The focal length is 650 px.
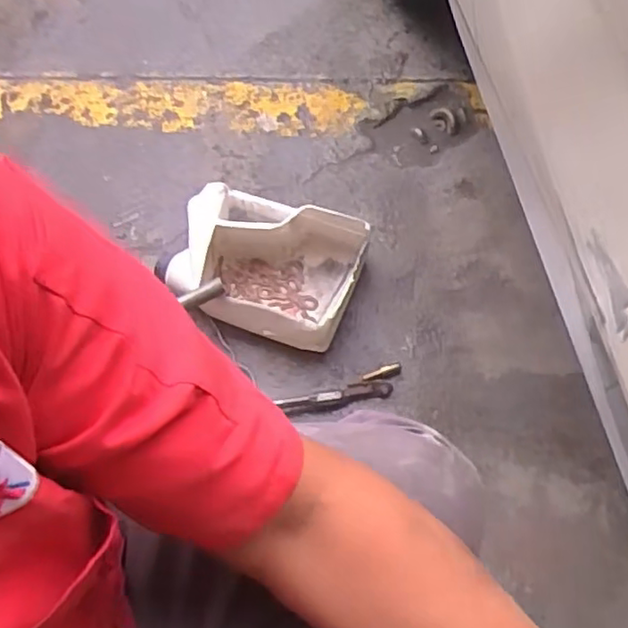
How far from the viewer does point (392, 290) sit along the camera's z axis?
1.053 metres

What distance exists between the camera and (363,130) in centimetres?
117.4

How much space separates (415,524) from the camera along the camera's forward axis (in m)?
0.350

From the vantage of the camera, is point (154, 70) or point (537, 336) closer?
point (537, 336)

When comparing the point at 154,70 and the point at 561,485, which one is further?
the point at 154,70

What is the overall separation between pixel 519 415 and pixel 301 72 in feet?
2.405

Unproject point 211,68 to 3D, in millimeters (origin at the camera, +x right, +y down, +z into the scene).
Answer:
(-192, -461, 1220)

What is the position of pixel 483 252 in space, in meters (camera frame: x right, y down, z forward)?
(0.274, -0.100, 1.050)

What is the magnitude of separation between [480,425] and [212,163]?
2.060 feet

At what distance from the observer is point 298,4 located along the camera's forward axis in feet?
4.386

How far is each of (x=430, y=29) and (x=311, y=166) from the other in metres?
0.383

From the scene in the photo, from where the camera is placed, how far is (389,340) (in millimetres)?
1012

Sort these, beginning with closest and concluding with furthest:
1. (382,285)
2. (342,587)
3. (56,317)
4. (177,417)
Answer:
1. (56,317)
2. (177,417)
3. (342,587)
4. (382,285)

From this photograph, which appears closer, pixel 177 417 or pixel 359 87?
pixel 177 417

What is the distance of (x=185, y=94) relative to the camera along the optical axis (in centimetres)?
119.8

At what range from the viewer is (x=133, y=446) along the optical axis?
11.09 inches

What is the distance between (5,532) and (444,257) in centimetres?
89.1

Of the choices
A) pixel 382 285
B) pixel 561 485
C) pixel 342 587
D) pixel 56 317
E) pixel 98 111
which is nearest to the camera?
pixel 56 317

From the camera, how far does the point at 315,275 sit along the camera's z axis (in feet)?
3.448

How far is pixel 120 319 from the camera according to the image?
27.1 cm

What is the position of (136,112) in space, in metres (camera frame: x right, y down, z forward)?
(-0.324, -0.366, 1.183)

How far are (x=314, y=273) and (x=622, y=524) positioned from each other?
571 millimetres

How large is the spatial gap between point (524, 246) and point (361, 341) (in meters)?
0.305
